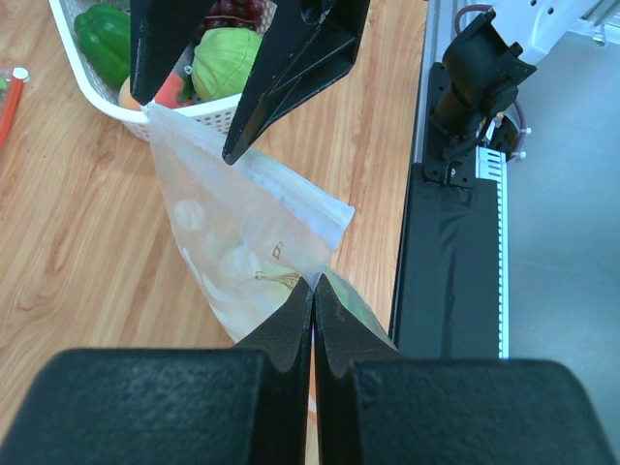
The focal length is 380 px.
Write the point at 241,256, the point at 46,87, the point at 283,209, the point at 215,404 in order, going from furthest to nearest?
the point at 46,87
the point at 241,256
the point at 283,209
the point at 215,404

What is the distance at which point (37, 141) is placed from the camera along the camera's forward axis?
1.411 ft

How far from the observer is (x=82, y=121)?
447 millimetres

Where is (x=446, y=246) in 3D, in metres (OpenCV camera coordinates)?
(0.156, 0.014, 0.455)

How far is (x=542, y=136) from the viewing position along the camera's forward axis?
1.771 ft

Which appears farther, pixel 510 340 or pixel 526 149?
pixel 526 149

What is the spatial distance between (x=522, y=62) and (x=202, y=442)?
0.443m

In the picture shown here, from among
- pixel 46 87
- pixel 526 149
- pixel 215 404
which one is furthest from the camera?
pixel 526 149

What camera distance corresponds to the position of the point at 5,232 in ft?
1.283

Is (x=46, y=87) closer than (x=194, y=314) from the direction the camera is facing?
No

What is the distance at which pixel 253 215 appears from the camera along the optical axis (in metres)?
0.164

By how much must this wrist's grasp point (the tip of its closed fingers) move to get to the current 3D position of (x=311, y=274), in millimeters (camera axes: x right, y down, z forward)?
(-1, -6, -13)

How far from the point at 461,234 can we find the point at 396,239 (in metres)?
0.083

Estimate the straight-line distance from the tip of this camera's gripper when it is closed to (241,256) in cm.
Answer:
4.6

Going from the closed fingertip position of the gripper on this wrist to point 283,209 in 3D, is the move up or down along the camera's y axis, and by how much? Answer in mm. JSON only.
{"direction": "up", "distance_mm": 30}

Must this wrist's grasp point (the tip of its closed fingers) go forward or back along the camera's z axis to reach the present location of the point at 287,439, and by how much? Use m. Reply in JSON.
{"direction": "back", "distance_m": 0.091}

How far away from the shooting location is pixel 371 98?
0.523 meters

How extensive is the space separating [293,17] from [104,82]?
39.0 cm

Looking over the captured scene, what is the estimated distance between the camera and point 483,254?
1.502 ft

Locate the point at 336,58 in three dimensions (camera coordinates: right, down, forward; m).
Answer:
(0.010, -0.085, 0.181)

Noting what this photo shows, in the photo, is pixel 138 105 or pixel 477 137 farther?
pixel 477 137

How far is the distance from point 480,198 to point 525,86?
0.742 ft

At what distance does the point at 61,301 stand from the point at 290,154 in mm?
296

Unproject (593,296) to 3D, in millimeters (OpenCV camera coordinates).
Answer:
(342, 76, 461)

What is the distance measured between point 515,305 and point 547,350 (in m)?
0.059

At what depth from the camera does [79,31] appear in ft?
1.247

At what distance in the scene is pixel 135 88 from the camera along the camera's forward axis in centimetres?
17.2
